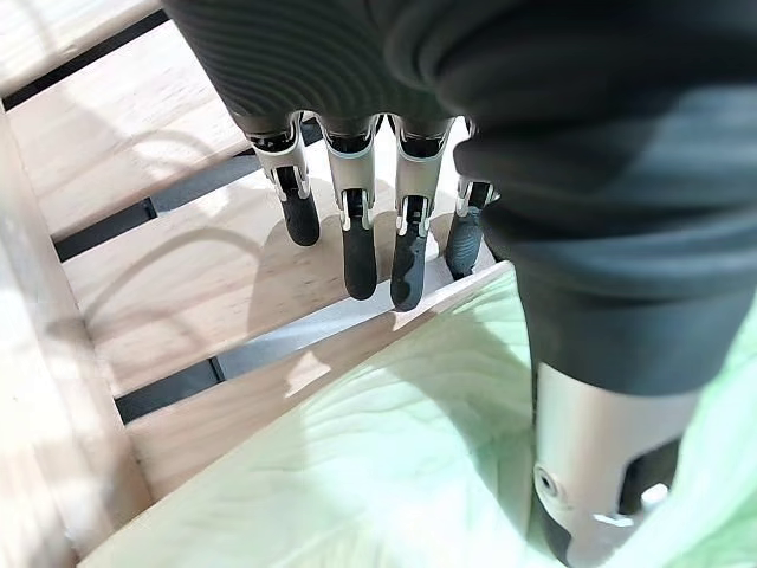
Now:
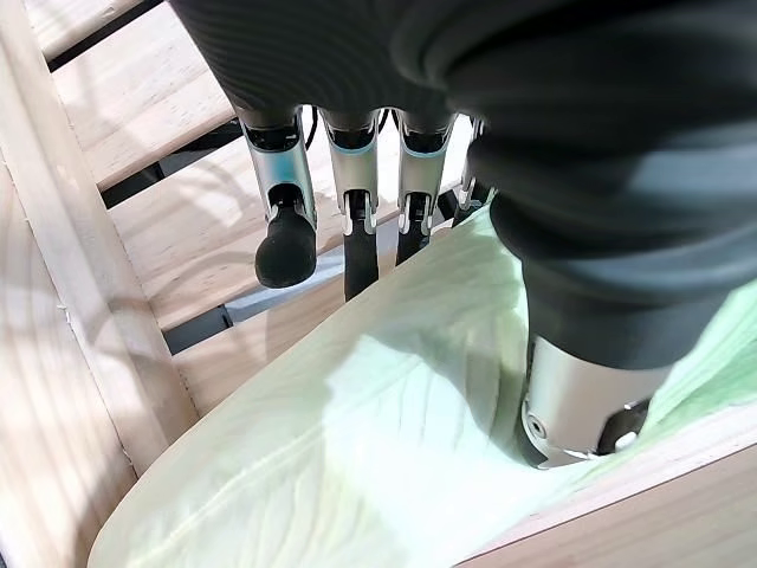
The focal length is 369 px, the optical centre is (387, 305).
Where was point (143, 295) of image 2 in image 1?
[95, 358]
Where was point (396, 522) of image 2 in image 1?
out of view
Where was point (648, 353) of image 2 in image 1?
on the gripper
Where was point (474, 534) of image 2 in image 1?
out of view
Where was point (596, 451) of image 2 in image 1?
on the gripper
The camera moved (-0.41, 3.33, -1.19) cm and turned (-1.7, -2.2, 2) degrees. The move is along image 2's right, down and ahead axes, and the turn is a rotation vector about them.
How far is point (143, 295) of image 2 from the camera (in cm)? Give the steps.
Same point in image 1: (95, 358)
Lens distortion: small
Without the rotation = (95, 358) rotated by (1.7, 2.2, -2) degrees = (120, 355)
Shift in y = 355 - 295 = 60 px
Pixels from centre = 355 - 305 = 50 px
Depth = (focal length * move down - pixels from centre * move ahead) / shift = (369 * 3.33 - 50 * (-1.19)) / 60 = (1228.77 - (-59.5)) / 60 = 1288.27 / 60 = 21.5 cm
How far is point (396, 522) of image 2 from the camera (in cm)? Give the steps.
Same point in image 1: out of view, so can't triangulate
Depth by eye ≈ 11.3 cm
